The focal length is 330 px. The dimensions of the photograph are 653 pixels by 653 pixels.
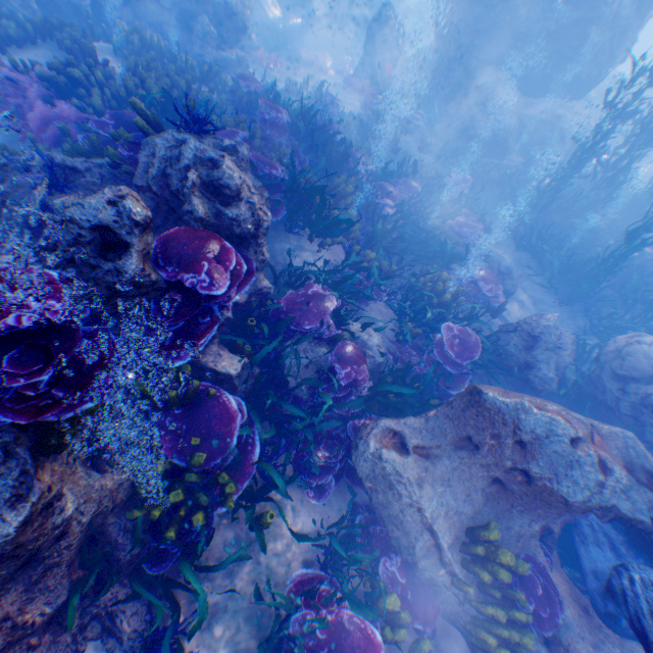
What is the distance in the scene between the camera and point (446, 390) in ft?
25.1

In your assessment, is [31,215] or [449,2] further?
[449,2]

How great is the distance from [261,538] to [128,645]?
1503mm

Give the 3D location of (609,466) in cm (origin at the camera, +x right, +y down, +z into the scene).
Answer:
(400, 198, 461)

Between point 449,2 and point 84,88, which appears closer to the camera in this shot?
point 84,88

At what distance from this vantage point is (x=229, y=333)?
5.20m

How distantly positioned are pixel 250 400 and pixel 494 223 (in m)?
12.3

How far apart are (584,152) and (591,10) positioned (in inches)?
282

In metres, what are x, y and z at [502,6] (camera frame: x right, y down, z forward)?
(7.06, -12.83, 13.09)

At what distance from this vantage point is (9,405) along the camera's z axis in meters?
2.23

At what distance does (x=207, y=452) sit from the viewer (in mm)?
3836

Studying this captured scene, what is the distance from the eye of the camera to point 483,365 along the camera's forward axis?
293 inches

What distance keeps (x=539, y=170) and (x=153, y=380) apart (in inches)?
712

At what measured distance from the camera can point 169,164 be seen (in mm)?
3998

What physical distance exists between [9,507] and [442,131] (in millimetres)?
19333

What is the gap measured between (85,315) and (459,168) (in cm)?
1481

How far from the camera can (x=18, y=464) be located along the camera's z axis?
7.51 feet

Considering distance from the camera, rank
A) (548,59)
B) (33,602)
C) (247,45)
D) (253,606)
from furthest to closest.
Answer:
(247,45), (548,59), (253,606), (33,602)

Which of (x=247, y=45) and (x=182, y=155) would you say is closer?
(x=182, y=155)

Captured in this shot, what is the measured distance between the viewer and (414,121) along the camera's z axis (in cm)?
1562

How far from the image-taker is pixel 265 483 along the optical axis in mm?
4520

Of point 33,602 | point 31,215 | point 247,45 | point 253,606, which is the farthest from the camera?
point 247,45

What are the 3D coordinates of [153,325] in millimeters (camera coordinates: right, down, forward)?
(-1846, -5, 3484)
